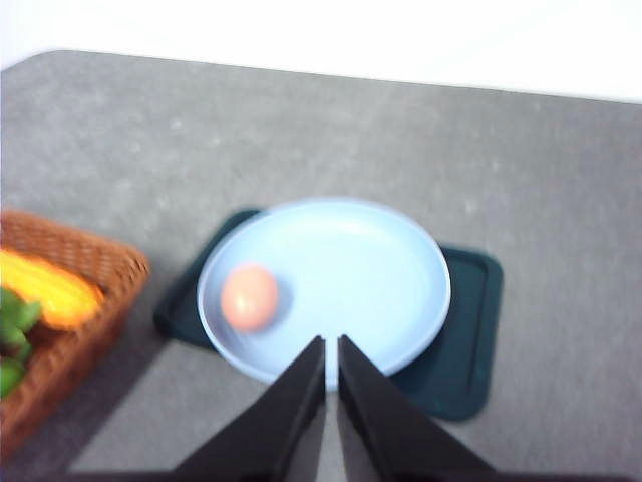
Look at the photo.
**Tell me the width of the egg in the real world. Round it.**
The true width of the egg is 4 cm.

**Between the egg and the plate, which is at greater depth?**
Between the plate and the egg, the one that lies farther from the camera is the plate.

